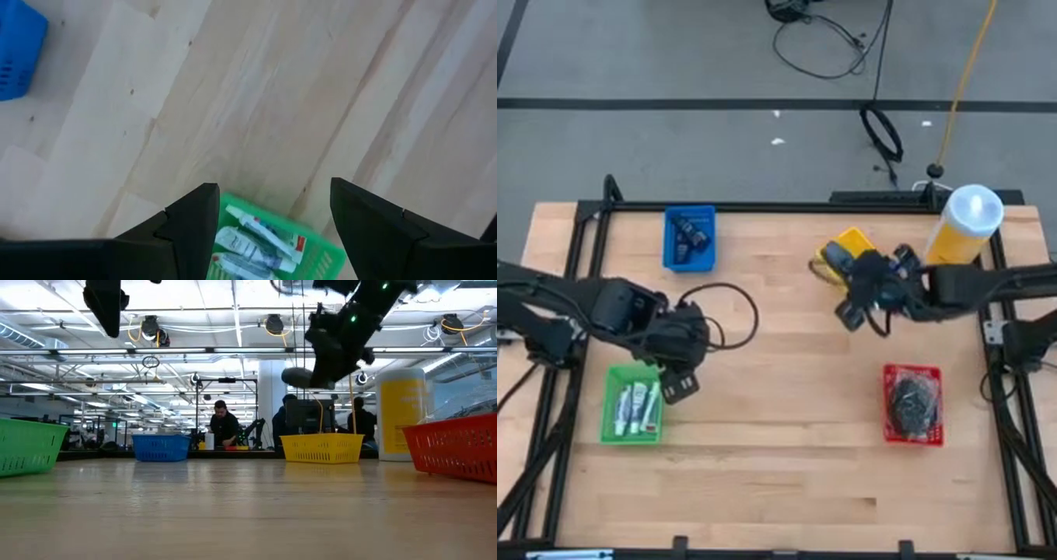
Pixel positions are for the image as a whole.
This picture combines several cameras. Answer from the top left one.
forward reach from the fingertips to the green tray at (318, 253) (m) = 0.122
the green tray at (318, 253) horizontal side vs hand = right
